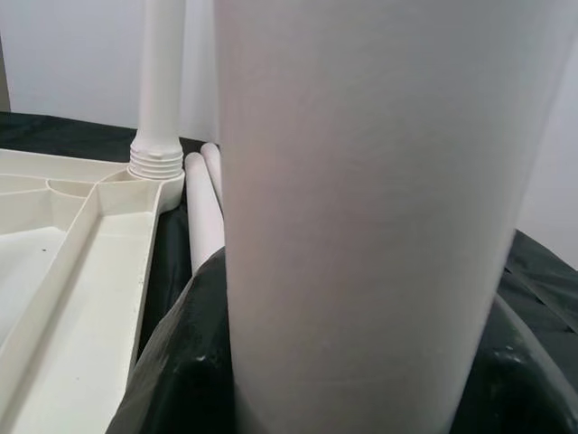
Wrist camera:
Between the point at x=72, y=246 and the point at x=557, y=313, the one lying at greater depth is the point at x=557, y=313.
The camera is separated from the point at x=111, y=201 by 13 inches.
The actual distance between the point at x=557, y=313 and the point at x=152, y=200 is close to 16 inches.
